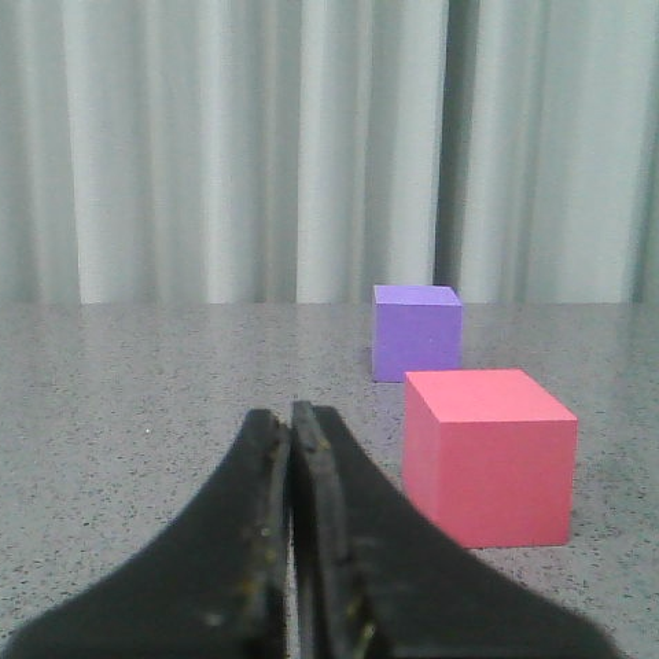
After a quarter turn clockwise of the image, which of the red-pink cube at (489, 455) or the purple cube at (416, 331) lies closer to the left edge?
=> the red-pink cube
Would shoving the red-pink cube at (489, 455) rightward bring it closer to the middle of the picture?
=> no
In a selfie-style mirrored version of this photo, is the red-pink cube at (489, 455) on the right side?
=> no
